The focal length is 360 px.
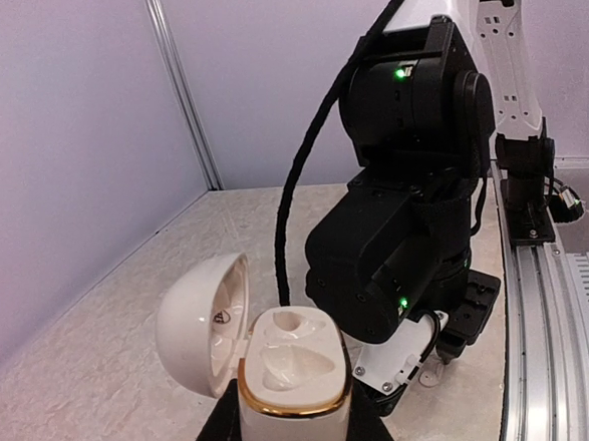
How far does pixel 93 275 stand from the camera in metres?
0.671

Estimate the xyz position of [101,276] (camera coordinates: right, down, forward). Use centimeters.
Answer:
(-41.9, 12.3, 69.0)

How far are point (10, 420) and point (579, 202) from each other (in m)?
0.931

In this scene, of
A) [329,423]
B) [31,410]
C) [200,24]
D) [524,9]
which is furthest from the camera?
[200,24]

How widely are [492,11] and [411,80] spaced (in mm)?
251

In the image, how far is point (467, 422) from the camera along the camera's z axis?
24.8 cm

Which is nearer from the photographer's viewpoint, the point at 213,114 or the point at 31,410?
the point at 31,410

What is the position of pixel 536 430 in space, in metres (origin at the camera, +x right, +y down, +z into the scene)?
(0.203, 0.175, 0.211)

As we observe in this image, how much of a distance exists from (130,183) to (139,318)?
0.380m

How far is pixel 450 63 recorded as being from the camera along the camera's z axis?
0.155 metres

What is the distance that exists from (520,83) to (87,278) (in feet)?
2.708

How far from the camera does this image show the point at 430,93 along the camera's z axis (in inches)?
6.14

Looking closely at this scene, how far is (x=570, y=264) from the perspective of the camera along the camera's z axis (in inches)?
13.98

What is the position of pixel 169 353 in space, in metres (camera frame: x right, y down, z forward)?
(-0.032, 0.034, 0.082)

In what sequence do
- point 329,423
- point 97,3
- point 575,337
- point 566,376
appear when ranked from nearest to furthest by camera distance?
point 329,423 → point 566,376 → point 575,337 → point 97,3

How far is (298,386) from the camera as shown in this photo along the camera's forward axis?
2.59 inches

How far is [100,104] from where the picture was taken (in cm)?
68.0

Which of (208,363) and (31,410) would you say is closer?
(208,363)

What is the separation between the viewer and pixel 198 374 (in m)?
0.081

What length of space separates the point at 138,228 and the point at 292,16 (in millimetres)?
597

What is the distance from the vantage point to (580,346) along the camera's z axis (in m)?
0.257

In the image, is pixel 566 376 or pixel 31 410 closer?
pixel 566 376

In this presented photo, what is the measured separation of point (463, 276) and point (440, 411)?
0.439ft
